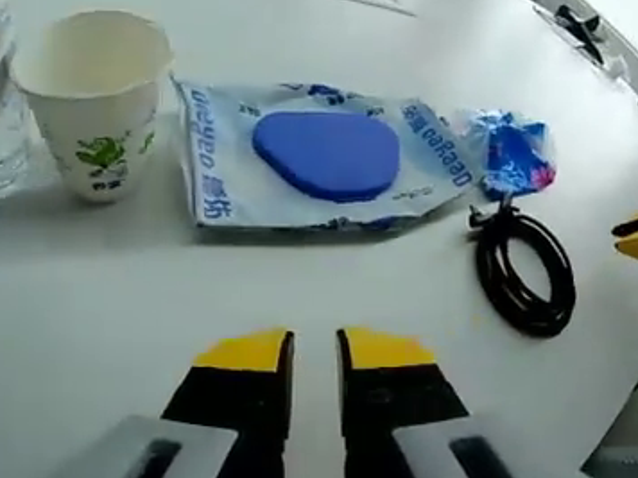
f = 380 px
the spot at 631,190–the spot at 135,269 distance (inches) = 27.2
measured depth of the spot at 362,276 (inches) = 8.6
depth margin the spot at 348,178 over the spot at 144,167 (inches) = 2.1
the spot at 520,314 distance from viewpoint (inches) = 9.2
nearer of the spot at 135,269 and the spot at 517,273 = spot at 135,269
